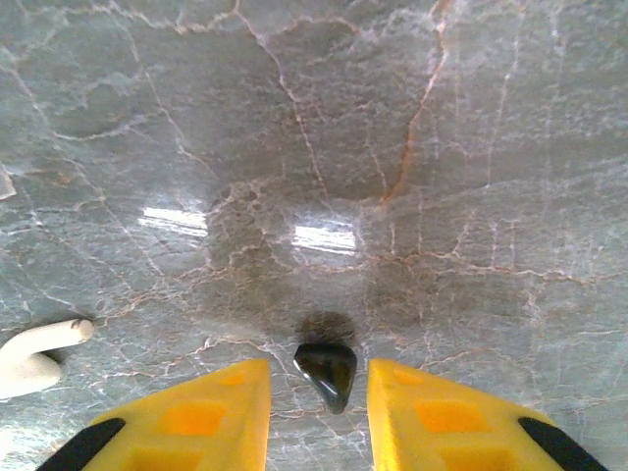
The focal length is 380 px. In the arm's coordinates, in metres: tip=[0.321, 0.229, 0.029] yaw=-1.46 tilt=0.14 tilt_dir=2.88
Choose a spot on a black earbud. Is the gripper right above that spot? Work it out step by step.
Black earbud: at (329, 374)
Going straight down, the gripper lands at: (320, 355)
Gap right in the image ≈ 0.003 m
Gap up in the image ≈ -0.004 m
Image right, in the arm's axes = (cos(yaw), sin(yaw)) = (cos(-1.46), sin(-1.46)) = (0.111, -0.994)
Image up, in the arm's axes = (-sin(yaw), cos(yaw)) = (0.994, 0.111)
Move = gap right · image right + gap up · image up = 0.003 · (0.111, -0.994) + (-0.004) · (0.994, 0.111) = (-0.004, -0.003) m
New position = tip + move = (0.321, 0.229) + (-0.004, -0.003) = (0.317, 0.226) m
Length of the move = √((-0.004)² + (-0.003)²) = 0.005 m
Lined up (within 0.02 m)? 0.005 < 0.02, so yes
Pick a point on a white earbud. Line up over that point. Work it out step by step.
White earbud: at (35, 358)
Going straight down, the gripper lands at: (320, 355)
Gap right in the image ≈ -0.077 m
Gap up in the image ≈ -0.005 m
Image right, in the arm's axes = (cos(yaw), sin(yaw)) = (cos(-1.46), sin(-1.46)) = (0.111, -0.994)
Image up, in the arm's axes = (-sin(yaw), cos(yaw)) = (0.994, 0.111)
Move = gap right · image right + gap up · image up = -0.077 · (0.111, -0.994) + (-0.005) · (0.994, 0.111) = (-0.014, 0.076) m
New position = tip + move = (0.321, 0.229) + (-0.014, 0.076) = (0.307, 0.305) m
Length of the move = √((-0.014)² + 0.076²) = 0.077 m
Already lined up (within 0.02 m)? 0.077 ≥ 0.02, so no
